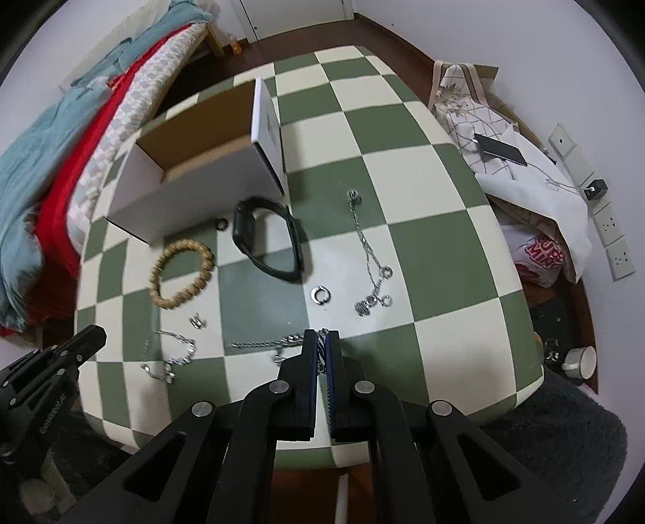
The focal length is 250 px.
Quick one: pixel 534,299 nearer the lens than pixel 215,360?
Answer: no
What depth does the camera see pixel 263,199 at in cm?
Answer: 19.2cm
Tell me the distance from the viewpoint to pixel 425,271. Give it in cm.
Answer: 17.3cm
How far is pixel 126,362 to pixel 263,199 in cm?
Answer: 22.9cm
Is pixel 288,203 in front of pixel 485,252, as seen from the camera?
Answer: no
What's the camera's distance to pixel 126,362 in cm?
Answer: 19.7cm
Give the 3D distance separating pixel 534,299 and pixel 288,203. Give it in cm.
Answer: 69.3cm
